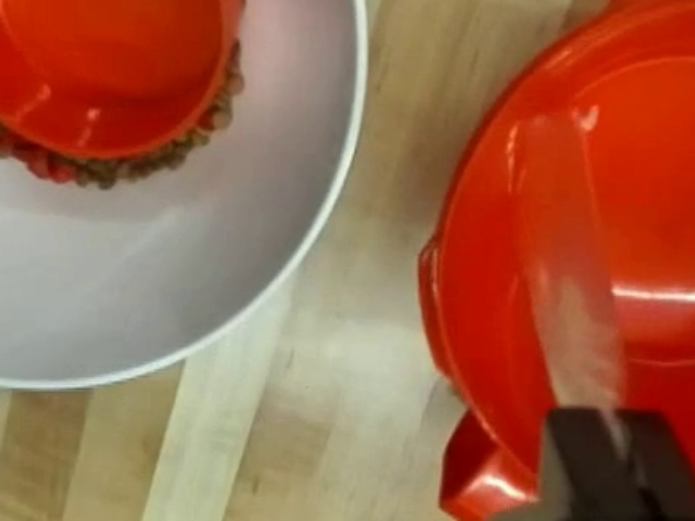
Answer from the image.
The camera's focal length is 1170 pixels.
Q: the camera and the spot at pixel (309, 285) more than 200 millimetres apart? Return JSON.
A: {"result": true}
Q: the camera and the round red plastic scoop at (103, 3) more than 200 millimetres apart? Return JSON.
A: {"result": true}
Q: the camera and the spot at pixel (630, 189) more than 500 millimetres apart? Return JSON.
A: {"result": false}
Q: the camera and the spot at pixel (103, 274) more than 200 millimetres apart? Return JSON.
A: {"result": true}
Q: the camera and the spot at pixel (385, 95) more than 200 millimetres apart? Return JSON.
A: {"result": true}
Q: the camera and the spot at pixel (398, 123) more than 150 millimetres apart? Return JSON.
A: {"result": true}
